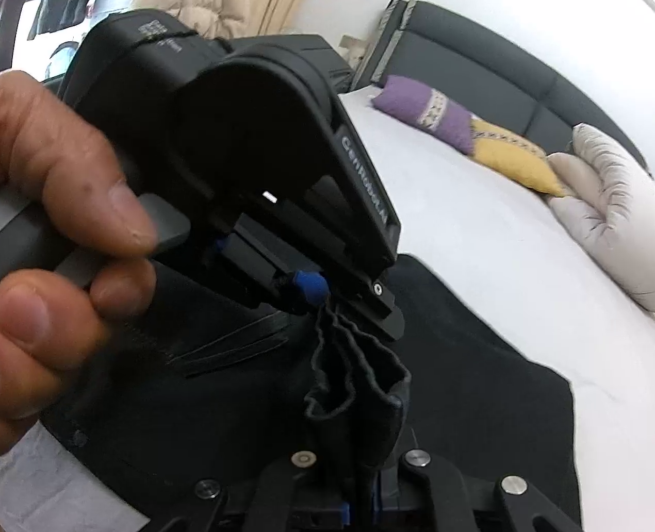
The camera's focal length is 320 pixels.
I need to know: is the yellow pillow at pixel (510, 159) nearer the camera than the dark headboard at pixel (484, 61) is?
Yes
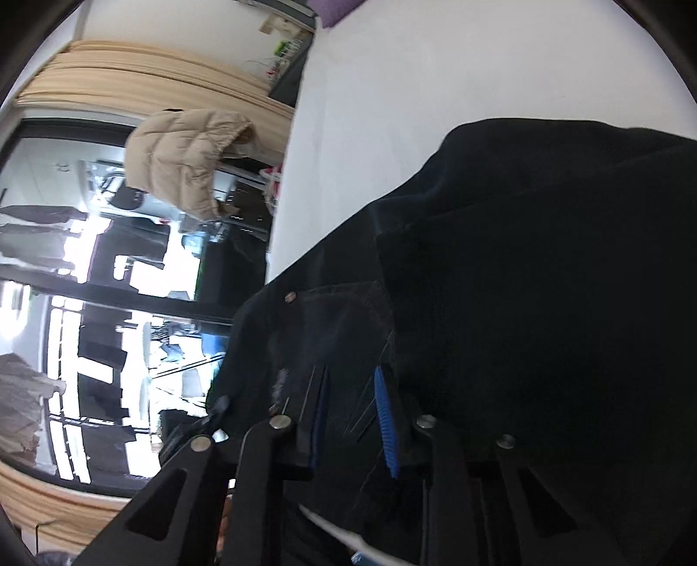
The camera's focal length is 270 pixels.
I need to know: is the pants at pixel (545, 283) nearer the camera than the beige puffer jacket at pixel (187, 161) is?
Yes
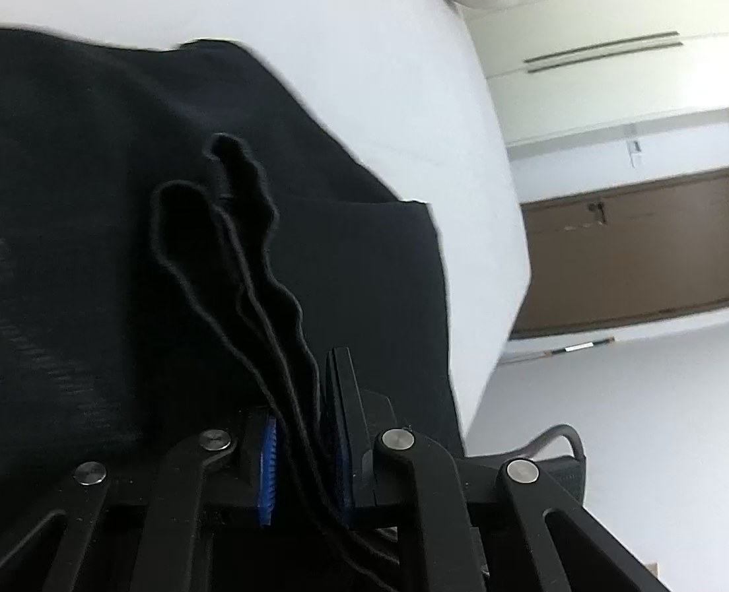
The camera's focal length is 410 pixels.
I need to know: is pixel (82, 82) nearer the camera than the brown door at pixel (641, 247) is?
Yes
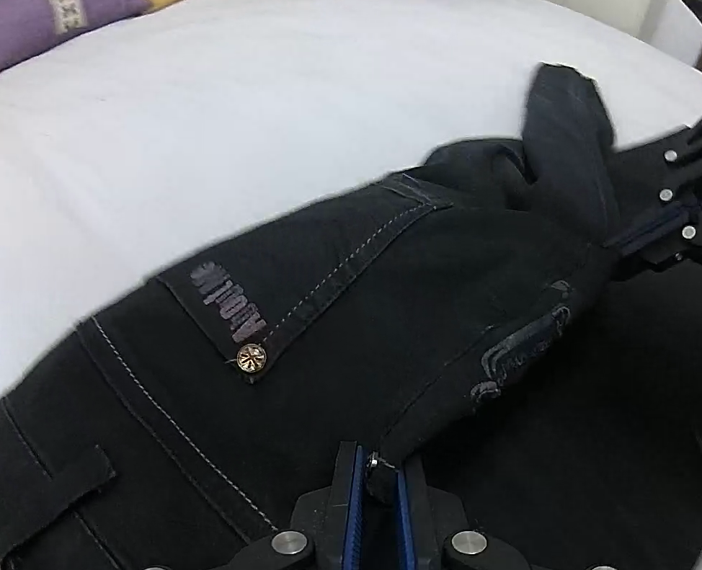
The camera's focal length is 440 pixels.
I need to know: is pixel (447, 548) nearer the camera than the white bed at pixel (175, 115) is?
Yes
